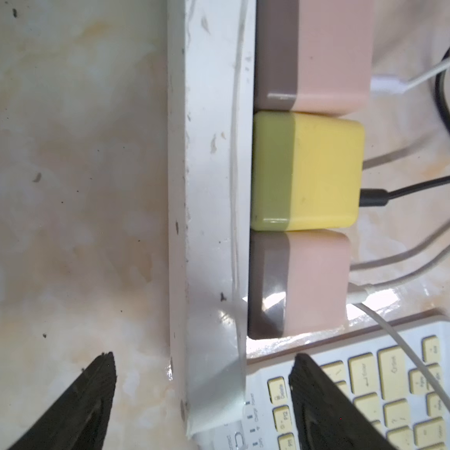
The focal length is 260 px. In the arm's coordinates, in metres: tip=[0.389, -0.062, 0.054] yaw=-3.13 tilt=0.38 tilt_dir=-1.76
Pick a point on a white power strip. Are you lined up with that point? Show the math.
White power strip: at (207, 161)
Where the gripper would land: (199, 370)
Error right in the picture ≈ 0.003 m
Error up in the picture ≈ 0.070 m
Picture right, in the arm's axes = (cos(yaw), sin(yaw)) = (cos(-3.13), sin(-3.13)) = (-1.000, -0.012)
Picture up, in the arm's axes = (-sin(yaw), cos(yaw)) = (0.012, -1.000)
Move = error right · picture right + error up · picture up = 0.003 · (-1.000, -0.012) + 0.070 · (0.012, -1.000) = (-0.002, -0.070) m
Target = tip + move = (0.389, -0.062) + (-0.002, -0.070) = (0.387, -0.132) m
Distance to move = √((-0.002)² + (-0.070)²) = 0.070 m
Lined up (within 0.02 m)? 0.070 ≥ 0.02, so no
